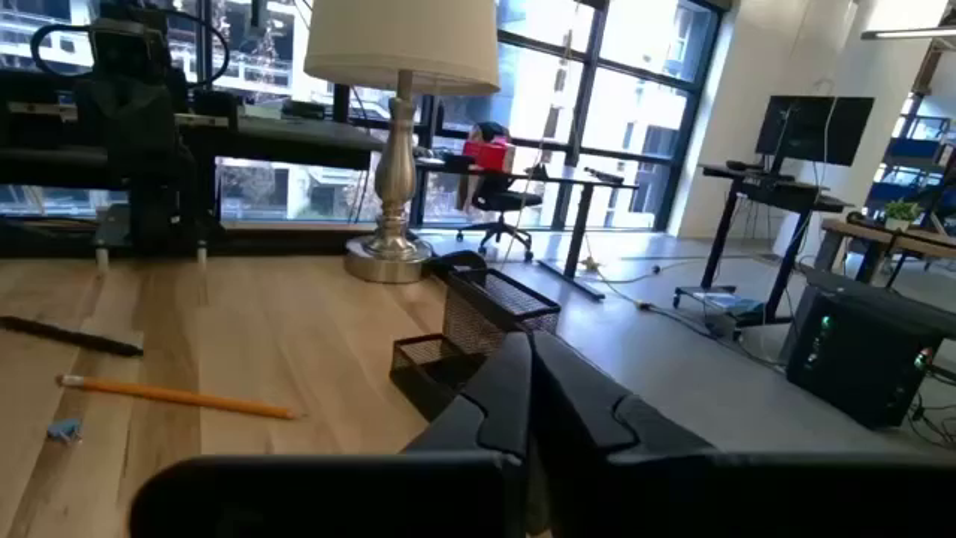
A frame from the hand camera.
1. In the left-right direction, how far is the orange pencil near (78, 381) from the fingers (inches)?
12.9 inches to the left
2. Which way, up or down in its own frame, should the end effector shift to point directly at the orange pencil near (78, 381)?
Down
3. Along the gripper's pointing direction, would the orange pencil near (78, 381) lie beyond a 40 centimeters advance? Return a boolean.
False
